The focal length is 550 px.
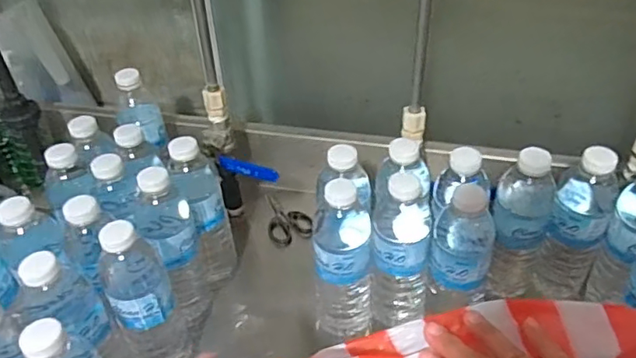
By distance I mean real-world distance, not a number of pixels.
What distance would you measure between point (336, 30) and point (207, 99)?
24.8 centimetres

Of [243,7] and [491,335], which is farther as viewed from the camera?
[243,7]

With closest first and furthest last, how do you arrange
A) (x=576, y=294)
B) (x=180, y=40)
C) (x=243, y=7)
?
(x=576, y=294)
(x=243, y=7)
(x=180, y=40)

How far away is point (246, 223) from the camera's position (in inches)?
32.19

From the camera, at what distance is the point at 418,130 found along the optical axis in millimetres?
643

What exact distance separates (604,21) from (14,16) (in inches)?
35.34

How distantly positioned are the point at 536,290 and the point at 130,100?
1.875 ft

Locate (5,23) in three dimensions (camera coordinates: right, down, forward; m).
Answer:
(-0.465, -0.230, 0.824)

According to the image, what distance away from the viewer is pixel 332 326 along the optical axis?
0.652 meters

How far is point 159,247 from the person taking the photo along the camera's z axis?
58.9 centimetres

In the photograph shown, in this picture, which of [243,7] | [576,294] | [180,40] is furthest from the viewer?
[180,40]

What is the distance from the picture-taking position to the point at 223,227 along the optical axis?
0.683 m

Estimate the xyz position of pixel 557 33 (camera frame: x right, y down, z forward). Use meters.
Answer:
(0.391, -0.237, 0.908)

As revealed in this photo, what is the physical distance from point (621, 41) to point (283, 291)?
0.652 meters

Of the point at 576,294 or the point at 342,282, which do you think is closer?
the point at 342,282

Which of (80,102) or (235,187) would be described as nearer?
(235,187)

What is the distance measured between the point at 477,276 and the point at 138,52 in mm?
685

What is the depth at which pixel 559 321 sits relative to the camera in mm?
395

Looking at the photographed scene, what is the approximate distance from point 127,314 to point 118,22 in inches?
22.55

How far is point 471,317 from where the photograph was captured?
396mm

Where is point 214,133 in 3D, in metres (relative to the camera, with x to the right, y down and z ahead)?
(-0.133, -0.058, 0.713)

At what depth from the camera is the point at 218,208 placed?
652 mm

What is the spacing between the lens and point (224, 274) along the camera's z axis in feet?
2.353
